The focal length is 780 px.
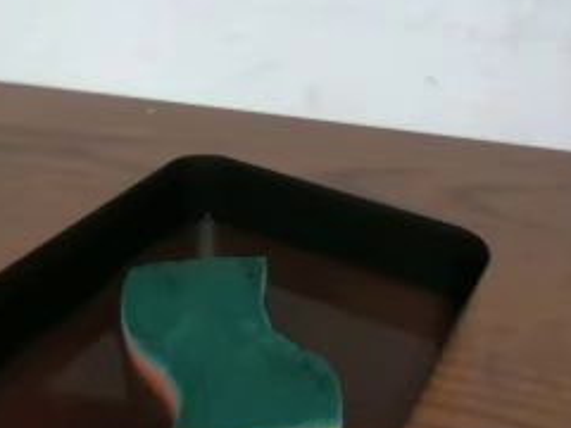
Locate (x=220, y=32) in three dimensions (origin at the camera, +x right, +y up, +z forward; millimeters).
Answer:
(-50, 139, 597)

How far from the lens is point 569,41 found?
56.3 centimetres

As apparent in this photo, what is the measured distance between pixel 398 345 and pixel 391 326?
1.5 cm

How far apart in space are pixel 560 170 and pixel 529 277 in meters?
0.159

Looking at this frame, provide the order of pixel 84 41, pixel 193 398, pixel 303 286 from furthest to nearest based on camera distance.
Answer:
pixel 84 41, pixel 303 286, pixel 193 398

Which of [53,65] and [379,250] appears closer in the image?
[379,250]

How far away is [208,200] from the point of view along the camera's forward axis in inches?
17.95

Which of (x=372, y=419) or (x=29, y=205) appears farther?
(x=29, y=205)

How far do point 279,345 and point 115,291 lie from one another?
0.367 feet

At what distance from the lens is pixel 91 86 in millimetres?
634

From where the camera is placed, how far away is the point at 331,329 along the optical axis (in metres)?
0.383

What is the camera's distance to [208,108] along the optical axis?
62.3 centimetres

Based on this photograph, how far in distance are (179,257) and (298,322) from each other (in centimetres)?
8.1

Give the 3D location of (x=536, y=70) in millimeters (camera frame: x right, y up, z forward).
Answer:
(187, 107, 577)

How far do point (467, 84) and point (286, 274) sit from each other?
0.253 meters

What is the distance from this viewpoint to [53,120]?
0.583m

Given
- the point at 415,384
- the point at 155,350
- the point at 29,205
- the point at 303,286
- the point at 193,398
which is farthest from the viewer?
the point at 29,205

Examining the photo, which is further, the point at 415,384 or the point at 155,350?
the point at 415,384

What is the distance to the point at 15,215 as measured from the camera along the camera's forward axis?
463 mm

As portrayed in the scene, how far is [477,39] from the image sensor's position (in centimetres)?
57.1

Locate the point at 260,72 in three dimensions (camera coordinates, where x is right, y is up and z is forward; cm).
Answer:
(-1.9, 11.0, 60.8)

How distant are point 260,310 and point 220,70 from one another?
1.013ft

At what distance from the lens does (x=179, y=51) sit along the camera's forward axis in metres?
0.609
